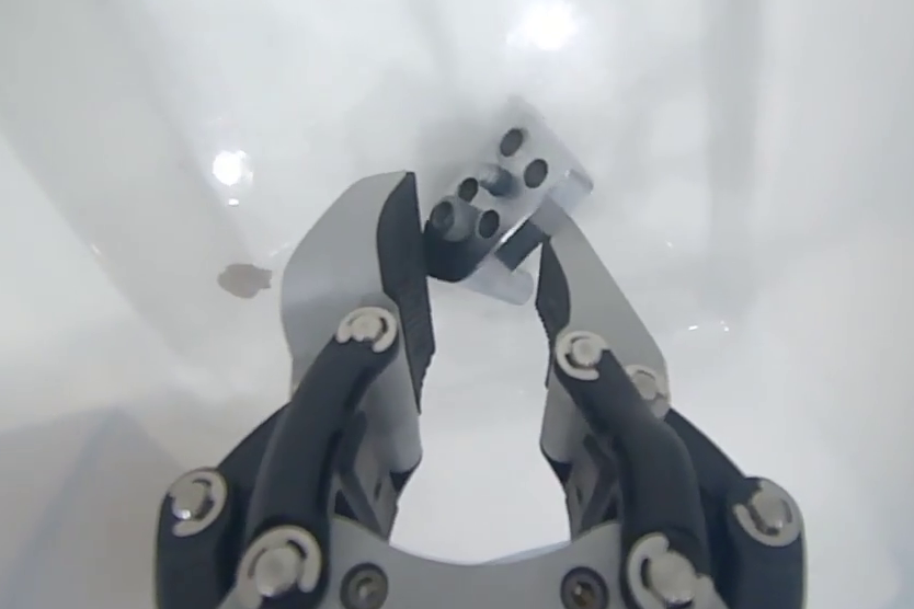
(1) Find the true width of the small grey metal bracket @ column 515, row 194. Answer in centimetres.
Solution: I'd put it at 2.9 cm.
(2) distance from camera to the small grey metal bracket @ column 515, row 194, in centimetres?
Solution: The small grey metal bracket @ column 515, row 194 sits about 13.0 cm away.
(3) Let me know the length of the small grey metal bracket @ column 515, row 194. Answer in centimetres.
Solution: 4.4 cm, roughly.
